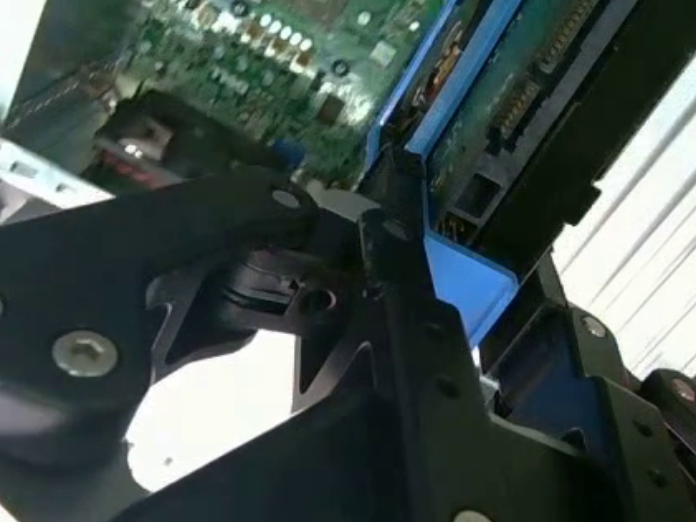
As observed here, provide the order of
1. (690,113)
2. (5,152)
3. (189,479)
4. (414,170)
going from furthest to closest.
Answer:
(690,113) → (5,152) → (414,170) → (189,479)

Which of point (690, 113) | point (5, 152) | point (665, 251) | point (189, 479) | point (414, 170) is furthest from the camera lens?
point (665, 251)

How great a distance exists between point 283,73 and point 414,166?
32.7 centimetres

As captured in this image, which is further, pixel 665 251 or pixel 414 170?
pixel 665 251

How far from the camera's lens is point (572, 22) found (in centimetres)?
11.2

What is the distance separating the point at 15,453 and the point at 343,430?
34 millimetres

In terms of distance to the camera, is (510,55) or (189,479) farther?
(510,55)

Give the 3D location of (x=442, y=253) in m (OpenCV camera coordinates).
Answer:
(0.018, -0.001, 0.125)

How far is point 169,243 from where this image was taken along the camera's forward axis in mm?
90

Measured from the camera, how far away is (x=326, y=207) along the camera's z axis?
0.119 meters

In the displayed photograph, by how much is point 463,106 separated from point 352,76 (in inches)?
12.52

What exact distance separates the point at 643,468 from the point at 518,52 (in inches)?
3.22

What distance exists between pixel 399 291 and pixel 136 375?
0.125 feet

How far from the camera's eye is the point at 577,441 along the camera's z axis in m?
0.100

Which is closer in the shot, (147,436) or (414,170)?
(414,170)

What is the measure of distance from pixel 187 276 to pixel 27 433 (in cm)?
3.3

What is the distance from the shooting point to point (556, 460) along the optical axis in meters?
0.086

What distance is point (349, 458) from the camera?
7.5 cm

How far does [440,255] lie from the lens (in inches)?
4.91

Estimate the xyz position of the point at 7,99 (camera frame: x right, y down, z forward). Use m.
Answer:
(-0.162, -0.077, 0.329)

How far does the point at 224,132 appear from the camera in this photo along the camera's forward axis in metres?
0.410

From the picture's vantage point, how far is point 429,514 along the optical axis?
63 millimetres

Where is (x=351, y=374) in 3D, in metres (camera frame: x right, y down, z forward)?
(0.001, 0.016, 0.094)
